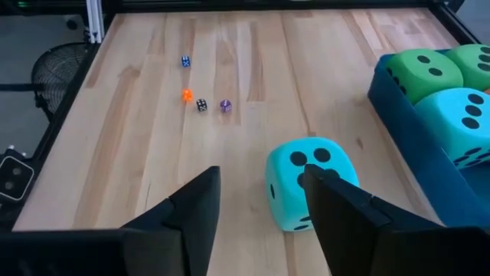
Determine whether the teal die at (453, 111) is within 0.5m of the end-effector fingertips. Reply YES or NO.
YES
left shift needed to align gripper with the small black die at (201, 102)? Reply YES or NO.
YES
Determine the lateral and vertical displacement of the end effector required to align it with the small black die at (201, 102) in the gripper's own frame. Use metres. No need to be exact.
Move the gripper 0.08m to the left and 0.03m down.
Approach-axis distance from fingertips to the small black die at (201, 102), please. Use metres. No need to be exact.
It's 0.29m.
